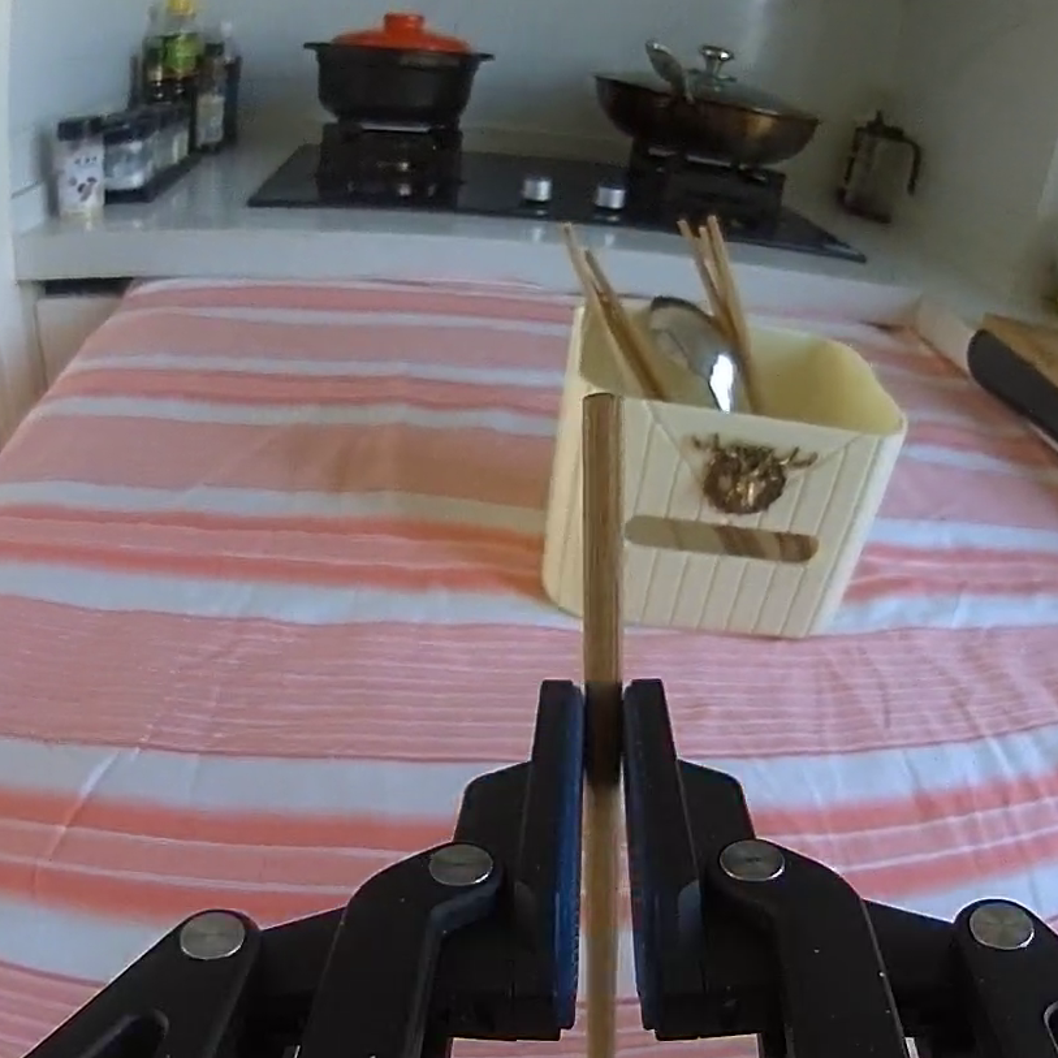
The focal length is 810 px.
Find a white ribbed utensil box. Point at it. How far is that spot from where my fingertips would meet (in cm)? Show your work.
Where the fingertips would meet: pixel (591, 708), depth ≈ 13.1 cm
White ribbed utensil box: pixel (698, 569), depth ≈ 38.4 cm
Forward = object depth − fingertip depth = 38.4 − 13.1 = 25.3 cm
Right of the fingertips ≈ 5.1 cm
Down from the fingertips ≈ -0.1 cm
Total distance = √(forward² + right² + down²) = √(25.3² + 5.1² + (-0.1)²) = 25.8 cm
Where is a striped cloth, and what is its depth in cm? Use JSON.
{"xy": [220, 646], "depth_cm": 33.9}
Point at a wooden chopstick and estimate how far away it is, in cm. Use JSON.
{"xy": [603, 417], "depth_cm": 12.1}
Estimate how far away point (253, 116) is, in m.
1.12
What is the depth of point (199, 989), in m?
0.05
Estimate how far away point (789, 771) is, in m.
0.33
